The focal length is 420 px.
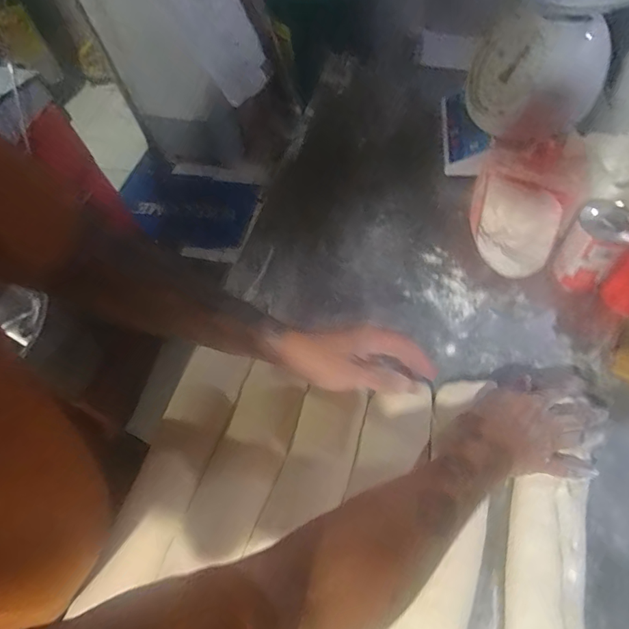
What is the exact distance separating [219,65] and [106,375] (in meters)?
1.15

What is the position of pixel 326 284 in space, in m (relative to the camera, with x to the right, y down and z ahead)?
(0.020, -0.043, 0.633)

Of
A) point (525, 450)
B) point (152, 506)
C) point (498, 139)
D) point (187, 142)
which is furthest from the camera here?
point (187, 142)

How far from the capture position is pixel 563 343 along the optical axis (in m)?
0.54

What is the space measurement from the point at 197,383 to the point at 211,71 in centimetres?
141.8

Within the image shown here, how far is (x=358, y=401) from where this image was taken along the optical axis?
1.630ft

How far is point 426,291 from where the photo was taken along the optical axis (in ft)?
1.98

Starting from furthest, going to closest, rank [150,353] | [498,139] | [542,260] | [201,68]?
[201,68] → [150,353] → [498,139] → [542,260]

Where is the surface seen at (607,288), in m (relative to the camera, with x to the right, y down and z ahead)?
(0.394, -0.034, 0.537)

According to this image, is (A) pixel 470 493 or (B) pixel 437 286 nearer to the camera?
(A) pixel 470 493

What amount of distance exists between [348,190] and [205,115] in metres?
1.21

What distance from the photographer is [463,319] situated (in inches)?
22.52

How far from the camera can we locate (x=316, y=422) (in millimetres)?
500

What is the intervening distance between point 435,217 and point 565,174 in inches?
7.44

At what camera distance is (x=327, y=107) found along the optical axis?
2.978ft

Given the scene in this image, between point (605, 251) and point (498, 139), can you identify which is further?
point (498, 139)

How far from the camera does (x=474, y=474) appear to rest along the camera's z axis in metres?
0.34

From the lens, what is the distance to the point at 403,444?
47.7cm

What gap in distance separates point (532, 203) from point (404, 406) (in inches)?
14.83

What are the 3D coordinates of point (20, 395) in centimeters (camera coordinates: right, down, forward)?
(-22.0, 6.3, 33.2)

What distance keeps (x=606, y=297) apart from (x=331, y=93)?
65.9 centimetres

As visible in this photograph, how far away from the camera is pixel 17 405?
32.6 centimetres
